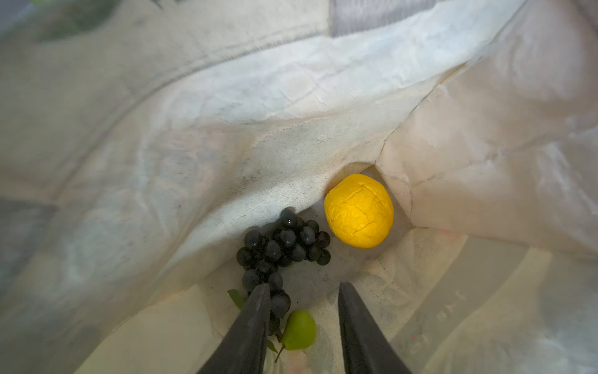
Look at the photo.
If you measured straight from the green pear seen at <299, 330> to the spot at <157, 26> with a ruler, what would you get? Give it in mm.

approx. 246mm

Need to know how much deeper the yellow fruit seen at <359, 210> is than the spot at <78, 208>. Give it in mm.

approx. 133mm

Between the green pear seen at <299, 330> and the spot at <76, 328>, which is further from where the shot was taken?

the green pear seen at <299, 330>

